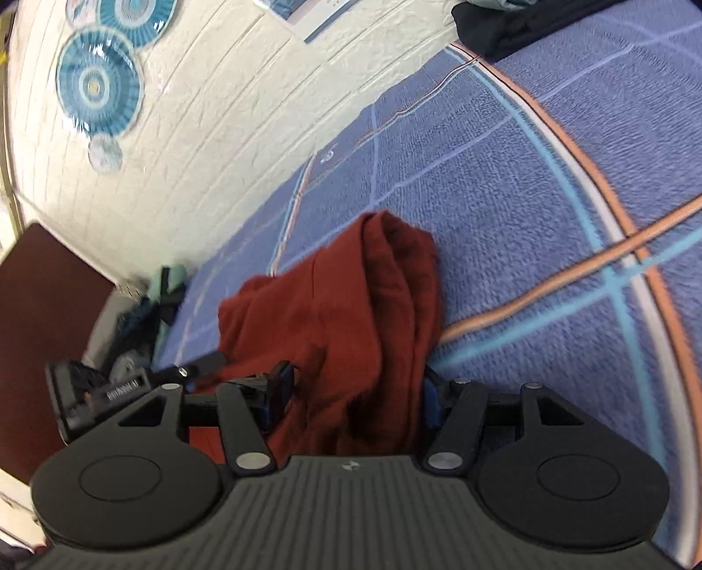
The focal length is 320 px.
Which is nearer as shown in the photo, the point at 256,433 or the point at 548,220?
the point at 256,433

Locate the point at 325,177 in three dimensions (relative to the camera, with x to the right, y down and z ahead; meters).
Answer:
(-0.031, -0.158, 0.418)

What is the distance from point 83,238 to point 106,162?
41.7cm

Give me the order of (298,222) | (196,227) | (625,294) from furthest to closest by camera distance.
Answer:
(196,227), (298,222), (625,294)

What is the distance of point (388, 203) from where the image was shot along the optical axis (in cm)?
25.5

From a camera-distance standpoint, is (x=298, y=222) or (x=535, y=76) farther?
(x=298, y=222)

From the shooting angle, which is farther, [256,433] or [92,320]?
[92,320]

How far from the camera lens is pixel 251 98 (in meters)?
0.50

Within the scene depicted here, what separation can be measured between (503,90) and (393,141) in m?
0.13

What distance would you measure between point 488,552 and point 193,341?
0.51 metres

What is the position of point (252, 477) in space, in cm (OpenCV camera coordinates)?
(-1.8, 3.4, 5.4)

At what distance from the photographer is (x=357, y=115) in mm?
520

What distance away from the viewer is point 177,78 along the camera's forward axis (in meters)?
0.46

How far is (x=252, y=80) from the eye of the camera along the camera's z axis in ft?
1.55

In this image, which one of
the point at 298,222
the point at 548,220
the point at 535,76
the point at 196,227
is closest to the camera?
the point at 548,220

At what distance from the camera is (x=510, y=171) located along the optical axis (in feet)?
0.55

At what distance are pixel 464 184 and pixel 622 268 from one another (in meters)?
0.12

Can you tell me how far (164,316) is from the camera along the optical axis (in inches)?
29.29

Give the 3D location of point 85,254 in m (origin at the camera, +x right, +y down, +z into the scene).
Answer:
(-0.964, -0.158, 0.922)

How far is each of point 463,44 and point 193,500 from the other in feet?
1.65

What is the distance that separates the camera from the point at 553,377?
0.332 ft

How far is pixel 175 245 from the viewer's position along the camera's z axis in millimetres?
843

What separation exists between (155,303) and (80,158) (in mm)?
459
